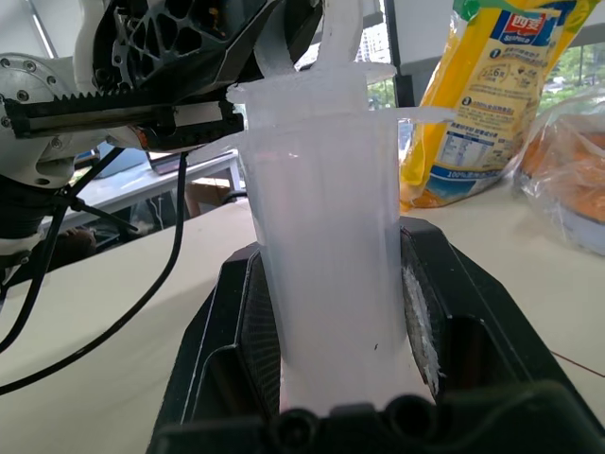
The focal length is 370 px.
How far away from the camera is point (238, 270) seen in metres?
0.078

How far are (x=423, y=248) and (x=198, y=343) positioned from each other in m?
0.046

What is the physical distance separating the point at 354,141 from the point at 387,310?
0.039m

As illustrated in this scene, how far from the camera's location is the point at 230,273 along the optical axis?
77mm

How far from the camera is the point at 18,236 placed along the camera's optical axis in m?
0.233

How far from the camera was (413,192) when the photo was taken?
17.13 inches

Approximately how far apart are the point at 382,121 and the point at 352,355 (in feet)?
0.170

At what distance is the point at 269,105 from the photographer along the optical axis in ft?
0.250

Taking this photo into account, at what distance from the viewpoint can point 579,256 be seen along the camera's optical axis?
0.284 meters

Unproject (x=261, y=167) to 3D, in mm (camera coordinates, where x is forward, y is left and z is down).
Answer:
(76, 7, -12)

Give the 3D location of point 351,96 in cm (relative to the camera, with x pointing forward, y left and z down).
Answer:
(7.6, -1.1, -2.6)

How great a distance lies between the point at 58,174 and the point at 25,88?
53 mm

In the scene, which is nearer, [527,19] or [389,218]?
[389,218]

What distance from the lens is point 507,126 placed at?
0.378m

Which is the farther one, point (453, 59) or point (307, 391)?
point (453, 59)

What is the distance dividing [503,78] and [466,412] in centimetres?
38.4

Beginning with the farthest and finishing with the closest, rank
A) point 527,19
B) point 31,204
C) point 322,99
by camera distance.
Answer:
point 527,19 > point 31,204 > point 322,99

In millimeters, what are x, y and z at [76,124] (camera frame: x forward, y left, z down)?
(105, 63, -29)

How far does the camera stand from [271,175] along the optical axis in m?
0.076

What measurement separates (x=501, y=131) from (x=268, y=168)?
383mm

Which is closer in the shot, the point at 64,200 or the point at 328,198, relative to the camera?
the point at 328,198

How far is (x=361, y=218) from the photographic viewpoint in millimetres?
78

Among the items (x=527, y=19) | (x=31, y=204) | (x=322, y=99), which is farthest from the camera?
(x=527, y=19)
